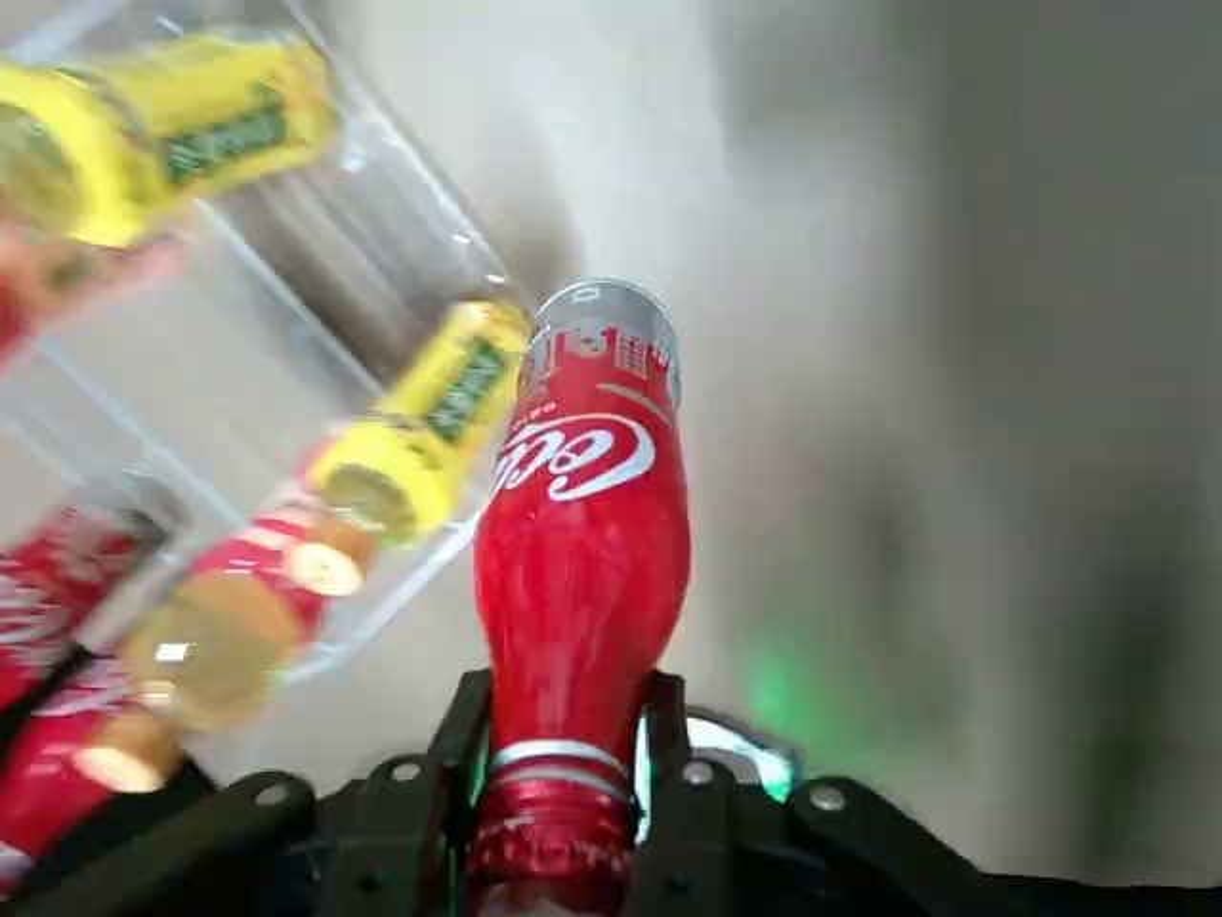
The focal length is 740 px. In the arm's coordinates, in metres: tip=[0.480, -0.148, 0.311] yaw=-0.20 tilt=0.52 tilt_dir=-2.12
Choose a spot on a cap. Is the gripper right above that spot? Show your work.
Cap: pixel (134, 753)
Where the gripper would land: (716, 235)
Offset right in the picture ≈ -0.189 m
Offset up in the picture ≈ -0.120 m
Picture right, in the arm's axes = (cos(yaw), sin(yaw)) = (cos(-0.20), sin(-0.20)) = (0.980, -0.199)
Picture up, in the arm's axes = (-sin(yaw), cos(yaw)) = (0.199, 0.980)
Move = offset right * picture right + offset up * picture up = -0.189 * (0.980, -0.199) + (-0.120) * (0.199, 0.980) = (-0.209, -0.080) m
Goal = tip + move = (0.480, -0.148) + (-0.209, -0.080) = (0.271, -0.228) m
Distance to move = sqrt((-0.209)^2 + (-0.080)^2) = 0.224 m
Lined up (within 0.02 m)? 0.224 >= 0.02, so no
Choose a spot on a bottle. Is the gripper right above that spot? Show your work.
Bottle: pixel (583, 543)
Where the gripper would land: (716, 235)
Offset right in the picture ≈ 0.001 m
Offset up in the picture ≈ 0.038 m (measured in the arm's xy plane; from this camera angle, the point appears below the landing spot)
Picture right, in the arm's axes = (cos(yaw), sin(yaw)) = (cos(-0.20), sin(-0.20)) = (0.980, -0.199)
Picture up, in the arm's axes = (-sin(yaw), cos(yaw)) = (0.199, 0.980)
Move = offset right * picture right + offset up * picture up = 0.001 * (0.980, -0.199) + 0.038 * (0.199, 0.980) = (0.009, 0.037) m
Goal = tip + move = (0.480, -0.148) + (0.009, 0.037) = (0.489, -0.111) m
Distance to move = sqrt(0.009^2 + 0.037^2) = 0.038 m
Lined up (within 0.02 m)? 0.038 >= 0.02, so no
